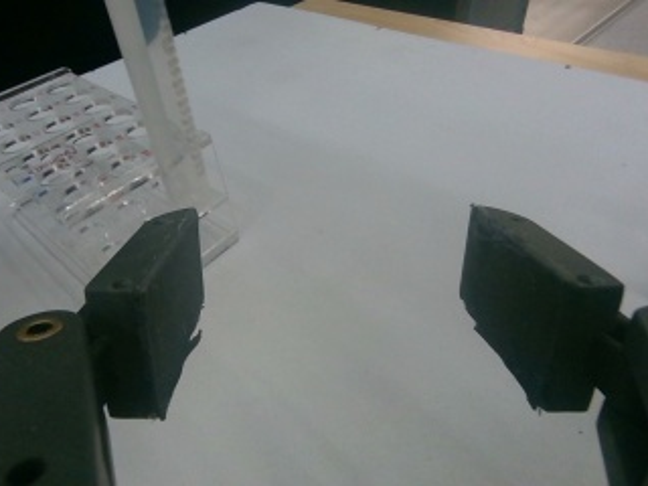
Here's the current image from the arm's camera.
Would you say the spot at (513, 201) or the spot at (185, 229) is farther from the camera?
the spot at (513, 201)
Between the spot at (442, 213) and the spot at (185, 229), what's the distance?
202 mm
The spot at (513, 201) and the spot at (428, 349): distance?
119 mm
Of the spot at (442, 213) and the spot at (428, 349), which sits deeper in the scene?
the spot at (442, 213)
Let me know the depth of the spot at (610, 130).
315 mm
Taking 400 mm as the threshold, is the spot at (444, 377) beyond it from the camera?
no
